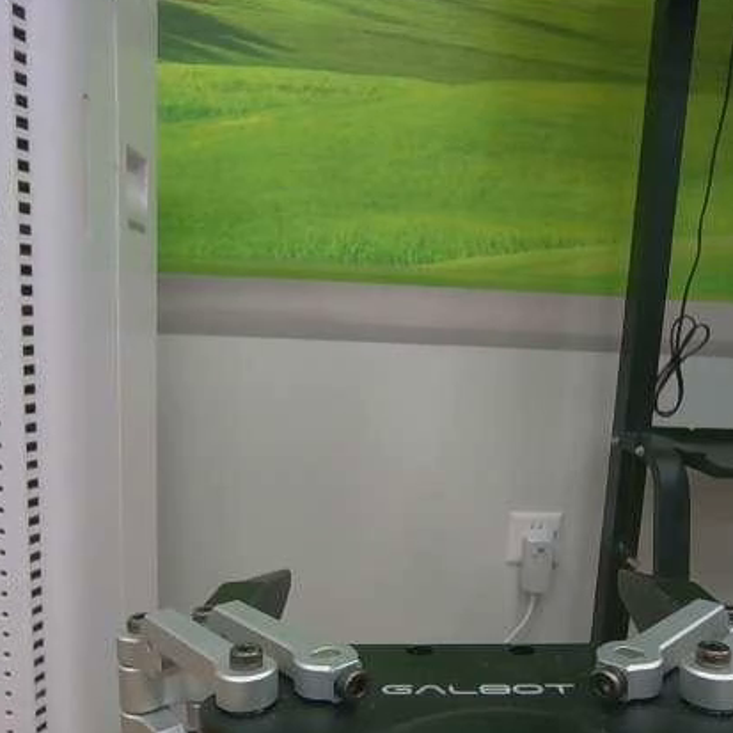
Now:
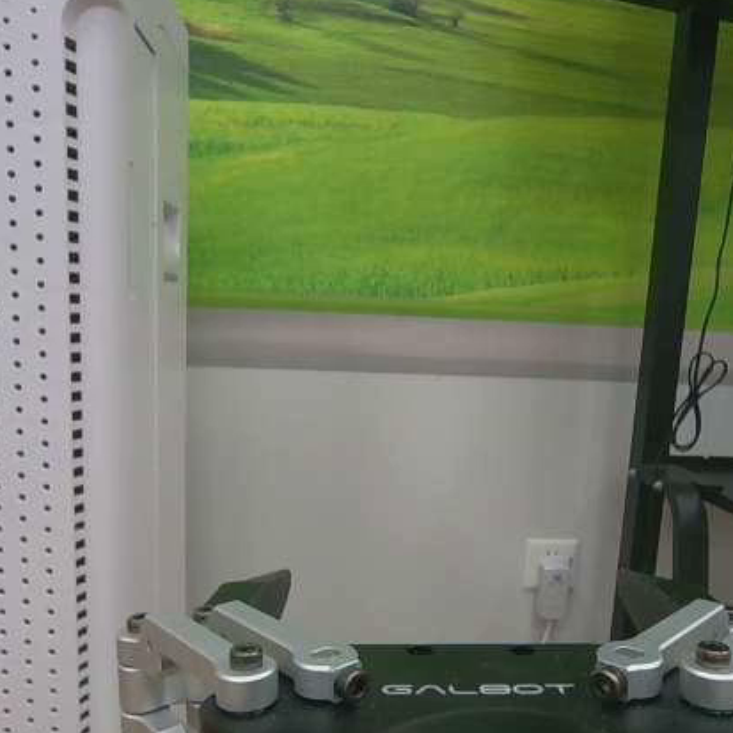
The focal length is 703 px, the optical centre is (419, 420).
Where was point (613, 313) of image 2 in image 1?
[596, 282]
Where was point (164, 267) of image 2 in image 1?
[128, 213]
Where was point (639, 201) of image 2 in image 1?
[623, 168]
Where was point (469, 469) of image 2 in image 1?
[451, 440]
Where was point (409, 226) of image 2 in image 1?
[389, 192]
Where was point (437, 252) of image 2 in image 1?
[418, 220]
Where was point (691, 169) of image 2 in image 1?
[672, 130]
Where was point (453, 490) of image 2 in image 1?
[435, 462]
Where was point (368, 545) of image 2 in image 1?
[349, 517]
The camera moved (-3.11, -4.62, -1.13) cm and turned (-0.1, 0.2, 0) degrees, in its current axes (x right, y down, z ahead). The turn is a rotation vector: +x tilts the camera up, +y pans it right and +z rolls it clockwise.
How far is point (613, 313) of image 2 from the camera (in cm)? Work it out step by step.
Match in image 1: (596, 282)
Lens distortion: small
Without the rotation = (596, 282) rotated by (0.1, -0.2, 0) degrees = (593, 281)
Shift in y = 281 - 313 = -32 px
Pixels from centre = 281 - 420 = -139 px
Depth = (focal length * move down - pixels from centre * move ahead) / shift = (703 * (-4.62) - (-139) * (-1.13)) / (-32) = (-3247.86 - 157.07) / (-32) = -3404.93 / (-32) = 106.4 cm
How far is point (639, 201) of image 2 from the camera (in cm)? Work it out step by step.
Match in image 1: (623, 168)
Lens distortion: small
Without the rotation = (623, 168) rotated by (0.1, -0.2, 0) degrees = (620, 167)
Shift in y = 167 - 201 = -34 px
Pixels from centre = 167 - 420 = -253 px
Depth = (focal length * move down - pixels from centre * move ahead) / shift = (703 * (-4.62) - (-253) * (-1.13)) / (-34) = (-3247.86 - 285.89) / (-34) = -3533.75 / (-34) = 103.9 cm
